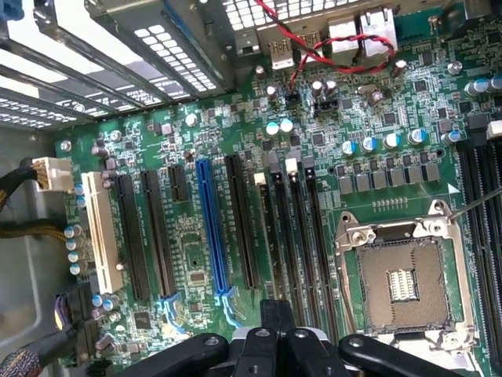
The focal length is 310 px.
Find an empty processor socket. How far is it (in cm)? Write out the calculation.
Location: (401, 283)
Edge pixels: (397, 242), (409, 330)
Size in the image = sqrt((409 - 397)^2 + (330 - 242)^2) = 89 px
Physical size: about 5.7 cm
Depth = focal length * physical size / size in the image = 310 * 5.7 / 89 = 19.9 cm
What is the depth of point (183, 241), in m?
0.22
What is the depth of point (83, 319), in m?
0.22
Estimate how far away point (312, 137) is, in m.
0.20
